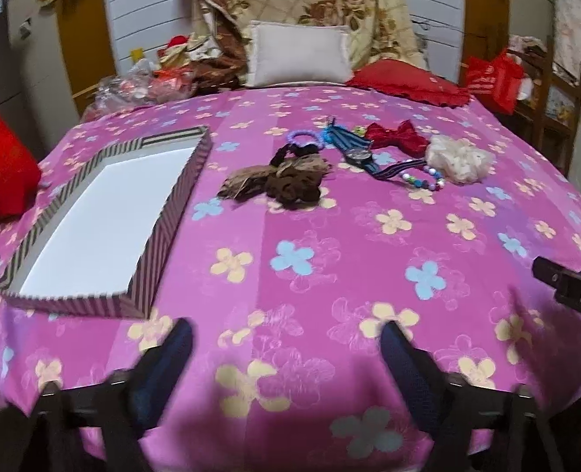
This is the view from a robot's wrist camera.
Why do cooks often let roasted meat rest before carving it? Resting helps the meat hold on to its juices when it is cut.
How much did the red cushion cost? Can't tell from the photo.
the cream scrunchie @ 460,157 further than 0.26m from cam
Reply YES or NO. YES
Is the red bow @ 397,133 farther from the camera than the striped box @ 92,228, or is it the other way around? The red bow
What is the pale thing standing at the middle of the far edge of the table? A white cushion.
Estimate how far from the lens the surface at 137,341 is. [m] 0.171m
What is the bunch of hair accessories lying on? They are lying on a flowered tablecloth.
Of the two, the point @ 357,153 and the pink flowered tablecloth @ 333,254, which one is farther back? The point @ 357,153
